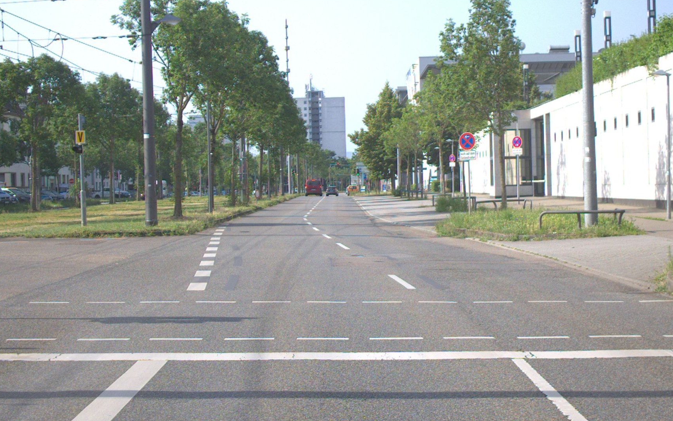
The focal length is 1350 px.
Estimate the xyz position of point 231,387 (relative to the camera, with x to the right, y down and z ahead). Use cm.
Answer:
(-79, 133, 1024)

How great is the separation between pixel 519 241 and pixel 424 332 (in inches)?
807

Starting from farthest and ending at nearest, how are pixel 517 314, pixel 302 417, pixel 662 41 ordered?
pixel 662 41
pixel 517 314
pixel 302 417

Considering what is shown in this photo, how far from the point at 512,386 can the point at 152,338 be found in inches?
177

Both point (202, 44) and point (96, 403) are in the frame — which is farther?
point (202, 44)

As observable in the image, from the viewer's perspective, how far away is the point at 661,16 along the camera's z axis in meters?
58.3

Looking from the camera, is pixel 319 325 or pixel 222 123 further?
pixel 222 123

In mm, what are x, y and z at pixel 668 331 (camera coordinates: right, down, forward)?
(3430, 1239, 13937)

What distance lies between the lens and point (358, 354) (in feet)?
39.7

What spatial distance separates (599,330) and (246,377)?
4.84 meters

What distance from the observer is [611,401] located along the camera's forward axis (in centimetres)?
942

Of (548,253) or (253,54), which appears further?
(253,54)

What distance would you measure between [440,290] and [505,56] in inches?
1226

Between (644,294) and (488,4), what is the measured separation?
31128 mm

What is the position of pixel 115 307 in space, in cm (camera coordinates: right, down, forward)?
(-275, 119, 1681)

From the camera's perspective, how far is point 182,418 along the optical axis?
8805mm

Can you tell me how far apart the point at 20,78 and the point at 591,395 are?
2647 inches

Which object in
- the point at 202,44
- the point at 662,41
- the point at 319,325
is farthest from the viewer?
the point at 662,41

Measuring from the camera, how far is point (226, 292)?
19.1 meters

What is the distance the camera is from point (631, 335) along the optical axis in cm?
1358

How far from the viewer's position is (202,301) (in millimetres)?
17542

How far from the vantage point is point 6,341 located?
12970 mm

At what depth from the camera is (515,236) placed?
34.5 meters
